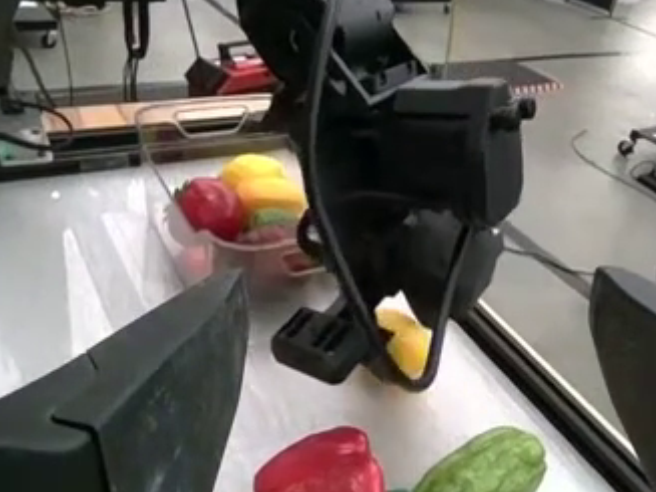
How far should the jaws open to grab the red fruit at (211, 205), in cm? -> 4.8 cm
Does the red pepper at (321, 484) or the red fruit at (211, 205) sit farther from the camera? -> the red fruit
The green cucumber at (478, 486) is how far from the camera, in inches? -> 15.4 in
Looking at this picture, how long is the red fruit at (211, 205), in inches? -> 2.7 in
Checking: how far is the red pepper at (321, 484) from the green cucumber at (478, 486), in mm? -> 99 mm
